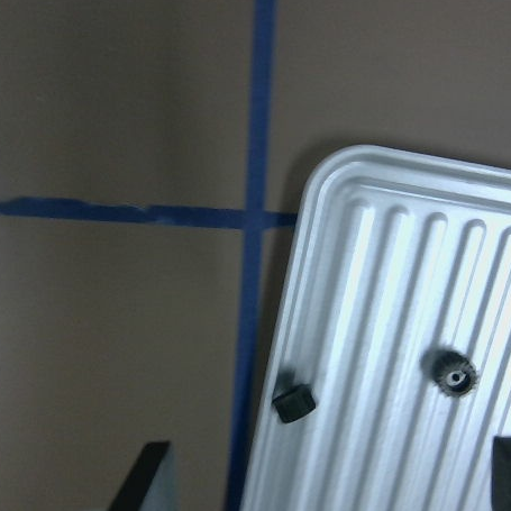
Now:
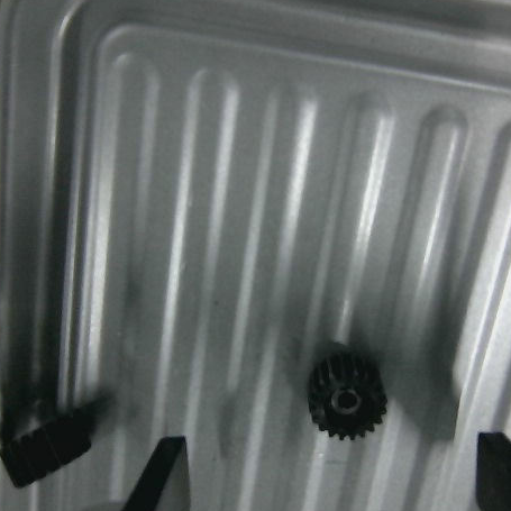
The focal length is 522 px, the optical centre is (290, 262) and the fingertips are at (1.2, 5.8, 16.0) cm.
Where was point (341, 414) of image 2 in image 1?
[451, 385]
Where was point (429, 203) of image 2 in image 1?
[502, 274]
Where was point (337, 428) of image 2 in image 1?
[449, 392]
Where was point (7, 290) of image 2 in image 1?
[292, 318]
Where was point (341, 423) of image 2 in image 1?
[451, 389]
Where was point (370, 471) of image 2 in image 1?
[460, 417]
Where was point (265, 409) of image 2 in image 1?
[407, 382]
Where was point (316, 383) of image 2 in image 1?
[440, 368]
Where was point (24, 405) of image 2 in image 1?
[285, 381]
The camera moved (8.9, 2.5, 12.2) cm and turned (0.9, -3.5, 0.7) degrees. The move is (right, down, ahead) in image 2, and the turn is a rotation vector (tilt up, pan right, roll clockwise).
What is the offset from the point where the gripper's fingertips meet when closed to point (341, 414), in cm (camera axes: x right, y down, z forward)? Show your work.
Match in image 1: (451, 385)
Lens distortion: small
Corrected for the turn = (451, 385) rotated by (-0.9, 3.5, -0.7) degrees = (489, 394)
Shift in x = 489 − 341 = 148 px
Pixels from centre = 489 − 290 = 199 px
Depth = (focal length × move right − pixels from centre × move ahead) / shift = (522 × 8.9 − 199 × 12.2) / 148 = (4645.8 − 2427.8) / 148 = 2218 / 148 = 15.0 cm
Right of the camera = (x − centre x) × depth / focal length = (341 − 290) × 15.0 / 522 = 1.5 cm
Down from the camera = (y − centre y) × depth / focal length = (414 − 262) × 15.0 / 522 = 4.4 cm
Offset = (right, down, depth) − fingertips = (1.5, 4.4, 15.0) − (1.2, 5.8, 16.0) = (0.3, -1.4, -1.0) cm
Between the fingers? maybe
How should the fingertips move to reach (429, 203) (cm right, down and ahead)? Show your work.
Match in image 1: (502, 274)
Lens distortion: small
Corrected for the turn = (502, 274) rotated by (-0.9, 3.5, -0.7) degrees = (540, 280)
Shift in x = 540 − 429 = 111 px
Pixels from centre = 540 − 290 = 250 px
Depth = (focal length × move right − pixels from centre × move ahead) / shift = (522 × 8.9 − 250 × 12.2) / 111 = (4645.8 − 3050) / 111 = 1595.8 / 111 = 14.4 cm
Right of the camera = (x − centre x) × depth / focal length = (429 − 290) × 14.4 / 522 = 3.8 cm
Down from the camera = (y − centre y) × depth / focal length = (203 − 262) × 14.4 / 522 = -1.6 cm
Offset = (right, down, depth) − fingertips = (3.8, -1.6, 14.4) − (1.2, 5.8, 16.0) = (2.6, -7.4, -1.6) cm
Between the fingers? no
